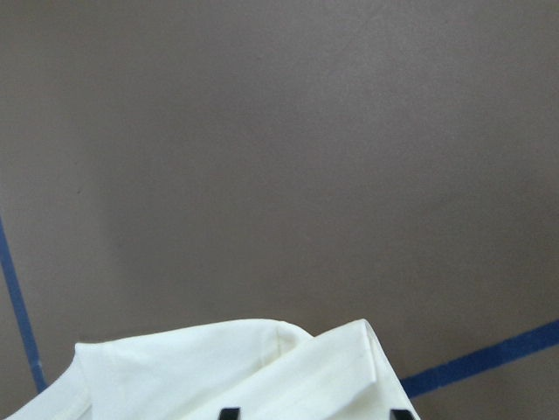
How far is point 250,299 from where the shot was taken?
0.23 m

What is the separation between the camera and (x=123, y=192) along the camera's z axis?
265 mm

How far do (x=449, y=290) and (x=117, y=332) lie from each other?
0.20 m

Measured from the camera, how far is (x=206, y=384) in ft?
0.75

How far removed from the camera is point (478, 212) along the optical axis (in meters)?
0.20

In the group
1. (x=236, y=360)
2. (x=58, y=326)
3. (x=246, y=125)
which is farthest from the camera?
(x=58, y=326)

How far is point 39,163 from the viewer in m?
0.29

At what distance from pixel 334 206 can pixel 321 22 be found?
10.9 centimetres

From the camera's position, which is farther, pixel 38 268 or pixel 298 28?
pixel 38 268

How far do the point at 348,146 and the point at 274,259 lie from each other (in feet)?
0.25

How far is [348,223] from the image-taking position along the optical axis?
0.722ft

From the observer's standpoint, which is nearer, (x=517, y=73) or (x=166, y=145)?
(x=517, y=73)

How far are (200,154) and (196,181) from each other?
0.02m

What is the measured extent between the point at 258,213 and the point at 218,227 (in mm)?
26

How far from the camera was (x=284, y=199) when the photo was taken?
23.2cm

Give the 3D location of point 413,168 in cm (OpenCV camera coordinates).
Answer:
(7.0, -2.1, 21.3)

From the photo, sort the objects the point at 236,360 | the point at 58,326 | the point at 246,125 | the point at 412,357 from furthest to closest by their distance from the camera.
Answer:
the point at 58,326 → the point at 246,125 → the point at 236,360 → the point at 412,357

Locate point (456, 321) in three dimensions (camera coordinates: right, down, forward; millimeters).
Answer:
(87, 55, 199)

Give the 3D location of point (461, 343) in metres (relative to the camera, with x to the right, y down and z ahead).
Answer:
(0.088, 0.066, 0.197)

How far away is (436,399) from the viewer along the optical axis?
0.20 meters

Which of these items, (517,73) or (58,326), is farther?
(58,326)

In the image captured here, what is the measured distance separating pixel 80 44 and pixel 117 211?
128 mm

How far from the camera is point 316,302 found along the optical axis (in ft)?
0.72
